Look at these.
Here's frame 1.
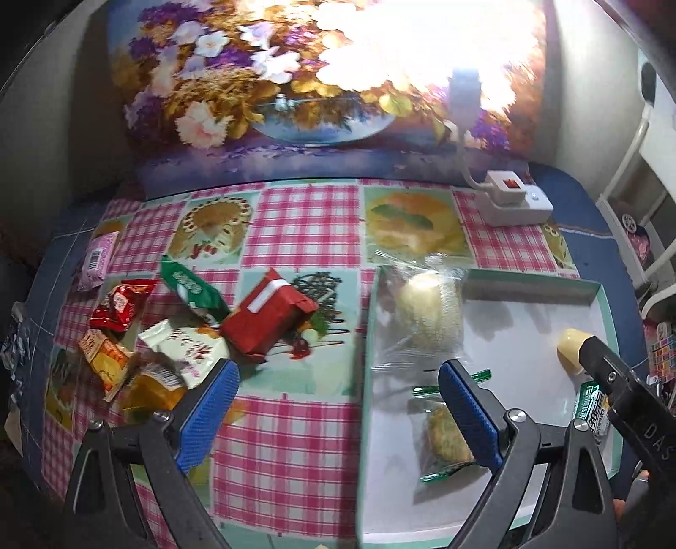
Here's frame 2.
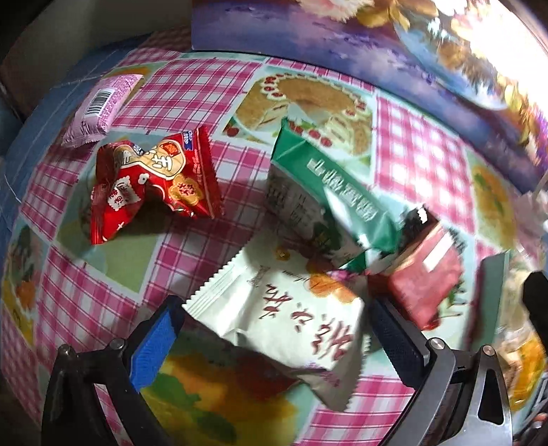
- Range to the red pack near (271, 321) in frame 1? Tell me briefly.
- Close to 20.4 centimeters.
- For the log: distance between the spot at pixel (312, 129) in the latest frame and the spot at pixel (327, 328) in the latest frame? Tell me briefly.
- 14.0 centimeters or so.
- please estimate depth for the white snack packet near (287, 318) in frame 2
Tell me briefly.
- Around 9.0 centimeters.
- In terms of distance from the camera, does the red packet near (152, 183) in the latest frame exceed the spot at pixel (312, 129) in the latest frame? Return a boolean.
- False
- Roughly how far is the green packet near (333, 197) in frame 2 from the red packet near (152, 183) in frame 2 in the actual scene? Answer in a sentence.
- I get 8.6 centimeters.
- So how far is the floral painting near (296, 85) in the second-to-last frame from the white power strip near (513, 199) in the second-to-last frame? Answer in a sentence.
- It's about 28.3 centimeters.
